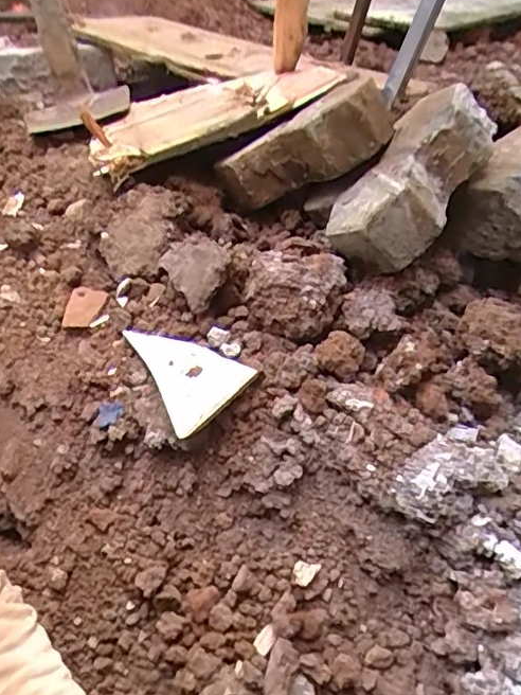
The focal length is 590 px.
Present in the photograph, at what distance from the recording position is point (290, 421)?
49.6cm

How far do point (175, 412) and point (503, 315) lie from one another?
1.002 ft

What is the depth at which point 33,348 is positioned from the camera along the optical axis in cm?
57.9

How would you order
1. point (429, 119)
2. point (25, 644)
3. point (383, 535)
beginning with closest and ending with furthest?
point (25, 644), point (383, 535), point (429, 119)

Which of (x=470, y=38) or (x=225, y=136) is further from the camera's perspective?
(x=470, y=38)

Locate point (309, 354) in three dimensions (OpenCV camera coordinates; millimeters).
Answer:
(42, 6, 506)

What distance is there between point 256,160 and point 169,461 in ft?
1.129

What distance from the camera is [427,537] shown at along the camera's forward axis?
1.508ft

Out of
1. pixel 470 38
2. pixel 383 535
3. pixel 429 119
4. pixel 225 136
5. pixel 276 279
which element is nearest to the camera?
pixel 383 535

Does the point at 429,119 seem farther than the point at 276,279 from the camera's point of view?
Yes

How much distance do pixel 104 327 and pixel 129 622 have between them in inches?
10.53

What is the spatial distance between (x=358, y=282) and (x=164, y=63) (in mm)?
614

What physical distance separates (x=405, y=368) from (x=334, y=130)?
0.250m

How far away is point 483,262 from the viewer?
0.639 meters

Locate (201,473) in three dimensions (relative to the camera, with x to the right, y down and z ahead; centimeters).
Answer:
(-5.1, 10.8, 51.1)

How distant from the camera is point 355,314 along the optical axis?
1.759ft

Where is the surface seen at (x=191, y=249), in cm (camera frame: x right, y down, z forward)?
(-6.6, -9.3, 56.4)

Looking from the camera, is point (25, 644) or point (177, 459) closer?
point (25, 644)

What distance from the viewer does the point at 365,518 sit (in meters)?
0.483

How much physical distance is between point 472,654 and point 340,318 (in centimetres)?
28.4

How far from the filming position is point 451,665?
0.446 metres

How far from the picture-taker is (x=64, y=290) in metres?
0.618

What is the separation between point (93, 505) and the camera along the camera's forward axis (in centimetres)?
51.6
